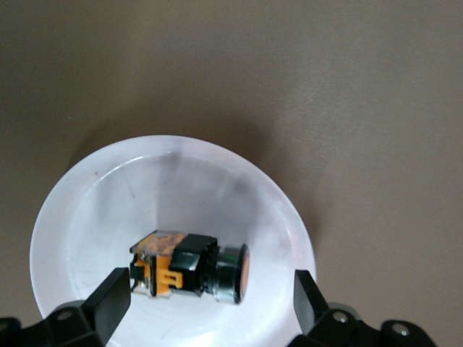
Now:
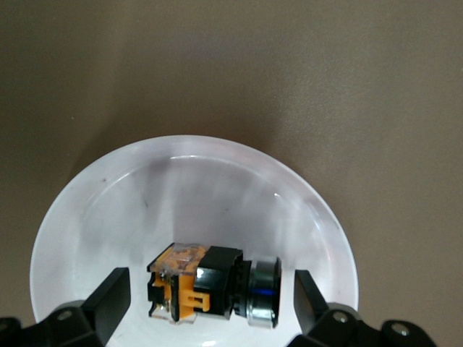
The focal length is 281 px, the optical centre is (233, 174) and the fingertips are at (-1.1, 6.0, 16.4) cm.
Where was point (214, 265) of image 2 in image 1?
[187, 249]
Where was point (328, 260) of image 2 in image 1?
[290, 249]
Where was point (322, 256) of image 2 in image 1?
[285, 245]
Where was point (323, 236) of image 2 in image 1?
[287, 228]
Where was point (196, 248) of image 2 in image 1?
[176, 235]
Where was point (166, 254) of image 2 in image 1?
[149, 239]
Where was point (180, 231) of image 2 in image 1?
[162, 220]
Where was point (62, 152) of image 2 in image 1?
[60, 147]
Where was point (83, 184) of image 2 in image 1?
[77, 176]
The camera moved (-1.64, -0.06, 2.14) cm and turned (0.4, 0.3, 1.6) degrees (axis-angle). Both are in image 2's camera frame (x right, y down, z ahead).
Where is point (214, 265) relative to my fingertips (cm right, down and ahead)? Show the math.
Match in image 1: (187, 249)
Lens distortion: small
Corrected for the turn = (187, 249) rotated by (-0.4, -0.3, -1.6) degrees = (188, 252)
Disparity in x = 188 - 214 = -26 px
Pixels from centre = 188 - 233 = -45 px
Depth = (focal length * move right - pixels from centre * move ahead) / disparity = (281 * (-1.64) - (-45) * 2.14) / (-26) = (-460.84 - (-96.3)) / (-26) = -364.54 / (-26) = 14.0 cm
Right of the camera = (x - centre x) * depth / focal length = (214 - 233) * 14.0 / 281 = -0.9 cm
Down from the camera = (y - centre y) * depth / focal length = (265 - 174) * 14.0 / 281 = 4.5 cm
Offset = (right, down, depth) - fingertips = (-0.9, 4.5, 14.0) - (-1.1, 6.0, 16.4) = (0.2, -1.5, -2.4) cm
Between the fingers? maybe
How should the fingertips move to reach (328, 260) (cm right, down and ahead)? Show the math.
Match in image 1: (290, 249)
Lens distortion: small
Corrected for the turn = (290, 249) rotated by (-0.4, -0.3, -1.6) degrees = (291, 249)
Disparity in x = 291 - 328 = -37 px
Pixels from centre = 291 - 233 = 58 px
Depth = (focal length * move right - pixels from centre * move ahead) / disparity = (281 * (-1.64) - 58 * 2.14) / (-37) = (-460.84 - 124.12) / (-37) = -584.96 / (-37) = 15.8 cm
Right of the camera = (x - centre x) * depth / focal length = (328 - 233) * 15.8 / 281 = 5.3 cm
Down from the camera = (y - centre y) * depth / focal length = (260 - 174) * 15.8 / 281 = 4.8 cm
Offset = (right, down, depth) - fingertips = (5.3, 4.8, 15.8) - (-1.1, 6.0, 16.4) = (6.4, -1.2, -0.6) cm
Between the fingers? no
